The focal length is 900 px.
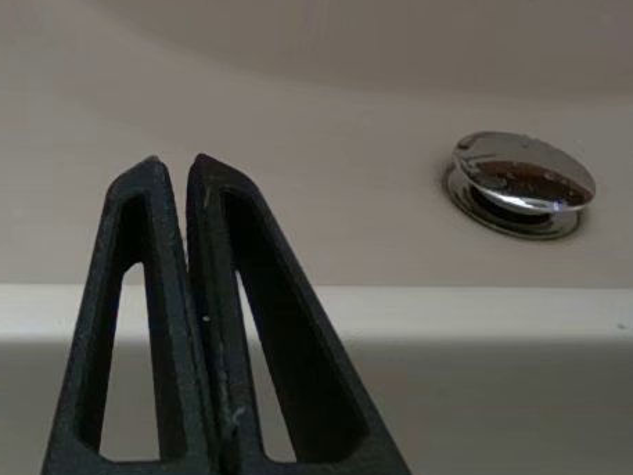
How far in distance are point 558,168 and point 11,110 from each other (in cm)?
26.0

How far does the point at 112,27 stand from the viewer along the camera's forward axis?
0.445 m

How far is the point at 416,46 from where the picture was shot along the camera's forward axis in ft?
1.653

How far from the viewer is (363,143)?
0.473 metres

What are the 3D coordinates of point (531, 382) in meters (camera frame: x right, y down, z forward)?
(0.042, 0.030, 0.203)

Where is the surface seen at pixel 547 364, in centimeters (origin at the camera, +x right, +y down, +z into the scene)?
(4.5, 2.6, 20.1)

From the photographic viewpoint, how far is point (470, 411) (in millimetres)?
204

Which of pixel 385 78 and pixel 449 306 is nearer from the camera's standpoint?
pixel 449 306

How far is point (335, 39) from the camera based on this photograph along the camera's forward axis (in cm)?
48.9

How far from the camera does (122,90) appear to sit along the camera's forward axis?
42.2 cm

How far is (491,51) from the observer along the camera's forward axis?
51.7cm

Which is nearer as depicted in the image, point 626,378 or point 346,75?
point 626,378

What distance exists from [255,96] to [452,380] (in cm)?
30.3

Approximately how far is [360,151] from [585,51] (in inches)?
5.81

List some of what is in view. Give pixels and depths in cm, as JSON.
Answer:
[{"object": "sink basin", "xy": [182, 64], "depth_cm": 46.2}]

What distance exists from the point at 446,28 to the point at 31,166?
26.7cm

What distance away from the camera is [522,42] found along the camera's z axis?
20.49 inches

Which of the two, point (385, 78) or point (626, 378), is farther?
point (385, 78)
